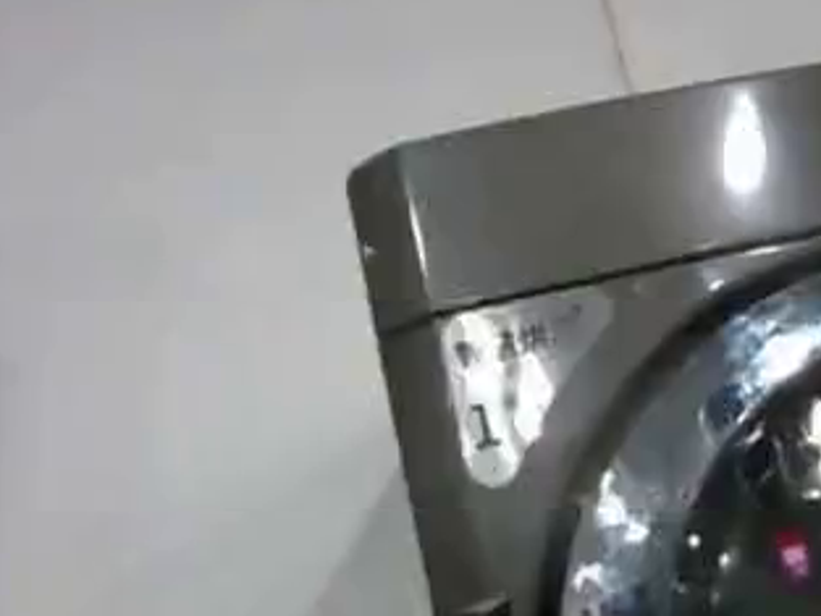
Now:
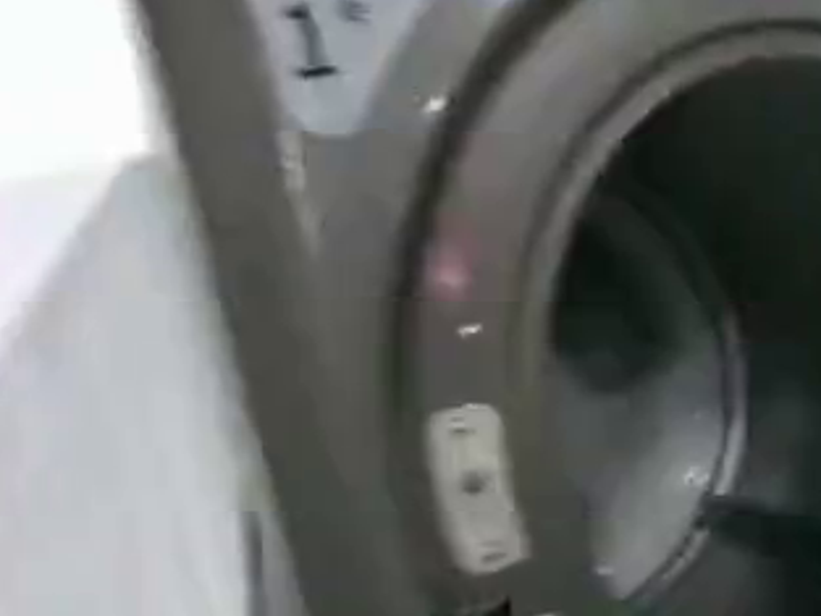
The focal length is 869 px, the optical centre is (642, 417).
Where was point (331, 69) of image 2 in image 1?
[497, 441]
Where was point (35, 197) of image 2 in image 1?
[361, 460]
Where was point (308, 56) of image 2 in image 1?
[483, 434]
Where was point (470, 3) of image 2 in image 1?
[591, 383]
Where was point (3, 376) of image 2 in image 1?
[335, 594]
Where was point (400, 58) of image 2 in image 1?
[542, 428]
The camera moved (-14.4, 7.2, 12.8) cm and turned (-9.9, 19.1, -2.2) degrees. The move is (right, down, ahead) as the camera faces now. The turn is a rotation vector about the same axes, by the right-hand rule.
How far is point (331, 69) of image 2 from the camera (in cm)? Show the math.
Match in image 1: (497, 441)
Lens distortion: small
Without the rotation = (497, 441) rotated by (9.9, -19.1, 2.2) degrees = (166, 270)
Parallax in y = 270 - 69 = 201 px
Pixels from centre = 270 - 417 = -147 px
Depth = (focal length × move down - pixels from centre × move ahead) / parallax = (869 × 7.2 - (-147) × 12.8) / 201 = (6256.8 - (-1881.6)) / 201 = 8138.4 / 201 = 40.5 cm
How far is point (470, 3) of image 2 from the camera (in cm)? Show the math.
Match in image 1: (591, 383)
Lens distortion: small
Without the rotation = (591, 383) rotated by (9.9, -19.1, 2.2) degrees = (282, 211)
Parallax in y = 211 - 3 = 208 px
Pixels from centre = 211 - 417 = -206 px
Depth = (focal length × move down - pixels from centre × move ahead) / parallax = (869 × 7.2 - (-206) × 12.8) / 208 = (6256.8 - (-2636.8)) / 208 = 8893.6 / 208 = 42.8 cm
